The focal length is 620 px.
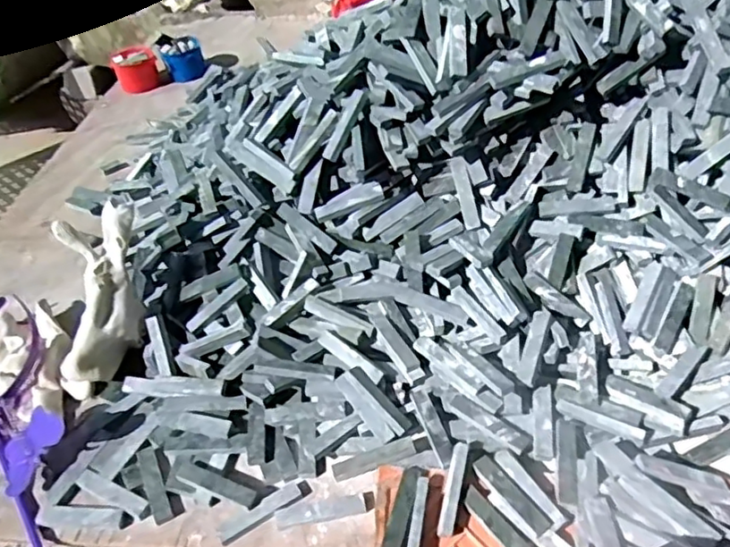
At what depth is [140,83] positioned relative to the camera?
86.1cm

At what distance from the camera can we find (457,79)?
0.502 metres

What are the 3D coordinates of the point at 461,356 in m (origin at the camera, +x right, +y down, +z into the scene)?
(0.076, 0.065, 0.487)

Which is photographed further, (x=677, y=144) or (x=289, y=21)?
(x=289, y=21)

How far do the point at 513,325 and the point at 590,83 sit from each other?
0.757 ft

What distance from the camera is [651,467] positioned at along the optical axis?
1.356 feet

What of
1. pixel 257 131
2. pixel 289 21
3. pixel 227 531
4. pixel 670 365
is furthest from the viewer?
pixel 289 21

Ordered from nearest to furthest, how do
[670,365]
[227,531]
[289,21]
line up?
1. [227,531]
2. [670,365]
3. [289,21]

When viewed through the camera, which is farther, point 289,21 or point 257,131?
point 289,21

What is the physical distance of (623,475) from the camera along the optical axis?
1.363 feet

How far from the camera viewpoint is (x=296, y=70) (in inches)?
23.06

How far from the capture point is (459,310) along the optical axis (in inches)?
20.29

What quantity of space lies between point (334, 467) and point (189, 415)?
0.120 meters

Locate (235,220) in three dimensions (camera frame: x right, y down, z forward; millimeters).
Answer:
(-119, -49, 568)

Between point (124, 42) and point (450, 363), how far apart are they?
992mm

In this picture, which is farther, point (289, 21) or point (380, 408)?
point (289, 21)

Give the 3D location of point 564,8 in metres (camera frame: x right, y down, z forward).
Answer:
(0.164, -0.219, 0.511)

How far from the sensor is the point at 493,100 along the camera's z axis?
0.516 meters

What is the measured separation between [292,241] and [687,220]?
33.9cm

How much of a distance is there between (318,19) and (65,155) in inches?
19.15

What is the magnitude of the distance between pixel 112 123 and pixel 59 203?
0.587ft

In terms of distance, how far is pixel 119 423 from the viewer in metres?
0.490

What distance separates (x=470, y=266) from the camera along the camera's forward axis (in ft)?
1.707
